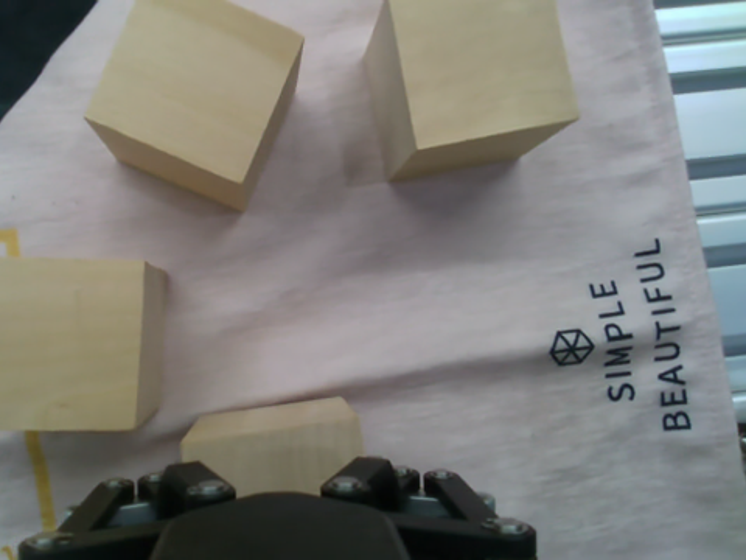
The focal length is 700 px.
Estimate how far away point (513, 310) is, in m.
0.302
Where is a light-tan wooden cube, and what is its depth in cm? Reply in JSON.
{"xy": [274, 448], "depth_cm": 21.4}
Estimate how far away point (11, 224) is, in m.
0.298
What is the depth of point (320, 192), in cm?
30.5
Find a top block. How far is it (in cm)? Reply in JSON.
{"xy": [467, 69], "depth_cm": 25.2}
